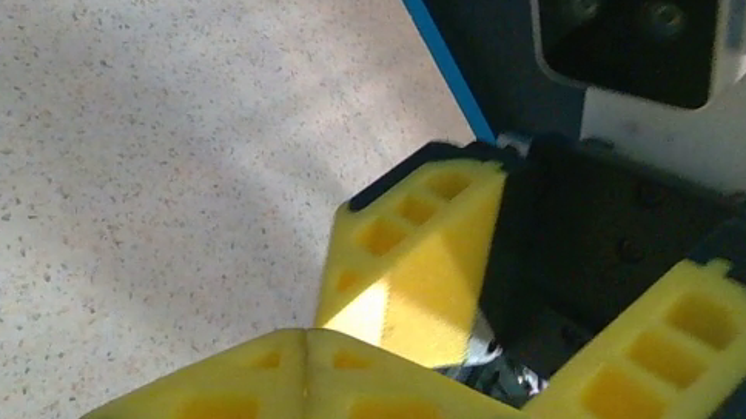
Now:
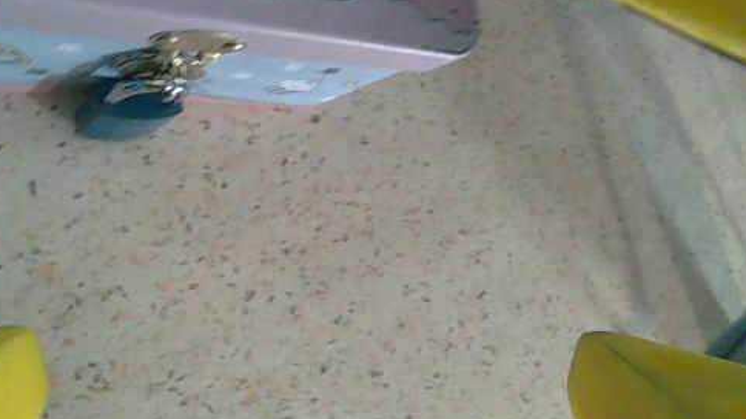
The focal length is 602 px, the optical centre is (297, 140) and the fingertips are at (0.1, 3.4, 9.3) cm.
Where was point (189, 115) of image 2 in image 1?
out of view
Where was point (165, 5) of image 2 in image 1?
out of view
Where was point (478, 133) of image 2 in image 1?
[122, 299]
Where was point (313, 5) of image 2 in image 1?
out of view
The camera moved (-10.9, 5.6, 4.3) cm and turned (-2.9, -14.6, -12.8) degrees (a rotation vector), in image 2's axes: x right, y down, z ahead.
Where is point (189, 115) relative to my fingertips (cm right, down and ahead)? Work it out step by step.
Same point in image 1: out of view, so can't triangulate
Depth ≈ 20.1 cm
Right of the camera = (x − centre x) × depth / focal length = (189 − 297) × 20.1 / 602 = -3.6 cm
Down from the camera = (y − centre y) × depth / focal length = (115 − 140) × 20.1 / 602 = -0.8 cm
From the fingertips = (right, down, depth) − fingertips = (-3.6, -0.8, 20.1) − (0.1, 3.4, 9.3) = (-3.7, -4.2, 10.8) cm
Would the fingertips close on that exact spot? no
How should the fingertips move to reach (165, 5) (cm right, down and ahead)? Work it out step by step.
Same point in image 1: out of view, so can't triangulate
Depth ≈ 12.0 cm
Right of the camera = (x − centre x) × depth / focal length = (165 − 297) × 12.0 / 602 = -2.6 cm
Down from the camera = (y − centre y) × depth / focal length = (5 − 140) × 12.0 / 602 = -2.7 cm
From the fingertips = (right, down, depth) − fingertips = (-2.6, -2.7, 12.0) − (0.1, 3.4, 9.3) = (-2.7, -6.1, 2.7) cm
Would the fingertips close on that exact spot? no
